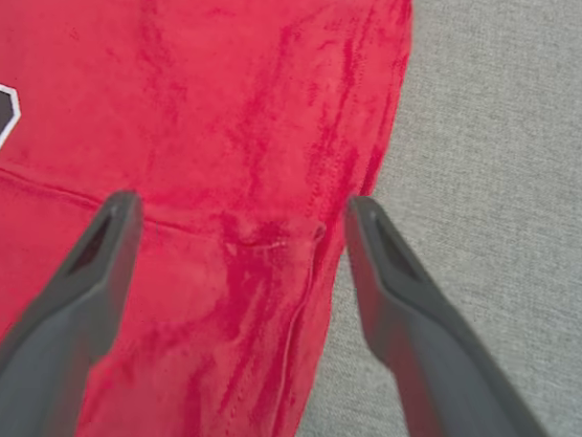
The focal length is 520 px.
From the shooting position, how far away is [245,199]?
19.0cm

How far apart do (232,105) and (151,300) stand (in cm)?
8.4

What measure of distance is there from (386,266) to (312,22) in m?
0.160

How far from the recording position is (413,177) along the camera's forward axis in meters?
0.205

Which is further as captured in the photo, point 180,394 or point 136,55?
point 136,55

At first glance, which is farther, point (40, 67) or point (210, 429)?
point (40, 67)

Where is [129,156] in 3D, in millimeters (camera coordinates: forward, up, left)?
(195, 24, 63)

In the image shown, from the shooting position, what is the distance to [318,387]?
0.567 feet

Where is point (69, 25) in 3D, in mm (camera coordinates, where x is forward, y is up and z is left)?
(217, 88, 101)

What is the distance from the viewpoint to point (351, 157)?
197 millimetres

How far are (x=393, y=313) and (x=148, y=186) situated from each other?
0.419 ft

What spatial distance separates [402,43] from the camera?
224 mm

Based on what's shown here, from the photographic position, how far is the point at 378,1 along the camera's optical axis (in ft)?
0.742

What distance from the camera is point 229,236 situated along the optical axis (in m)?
0.183

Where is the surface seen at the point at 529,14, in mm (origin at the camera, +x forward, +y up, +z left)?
(250, 97, -113)

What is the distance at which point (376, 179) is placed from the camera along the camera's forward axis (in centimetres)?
20.0

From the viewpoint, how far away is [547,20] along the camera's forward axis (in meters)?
0.250

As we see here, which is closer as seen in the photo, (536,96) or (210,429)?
(210,429)

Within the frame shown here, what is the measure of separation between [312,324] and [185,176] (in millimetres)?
71

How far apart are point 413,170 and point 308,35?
0.073m
